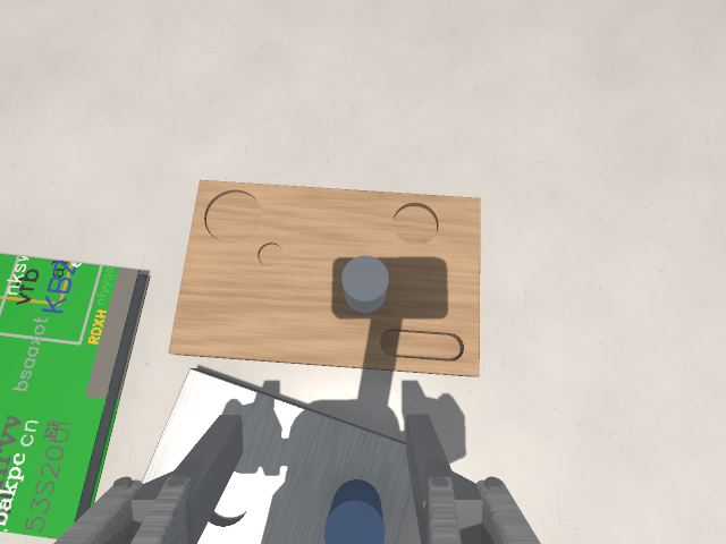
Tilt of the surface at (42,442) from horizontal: 0 degrees
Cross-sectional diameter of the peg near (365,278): 0.9 in
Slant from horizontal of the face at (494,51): 0 degrees
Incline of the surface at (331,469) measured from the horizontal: 0 degrees
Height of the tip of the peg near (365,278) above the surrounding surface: 1.4 in
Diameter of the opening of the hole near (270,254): 0.6 in
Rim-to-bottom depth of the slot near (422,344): 0.4 in
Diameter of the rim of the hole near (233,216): 1.3 in
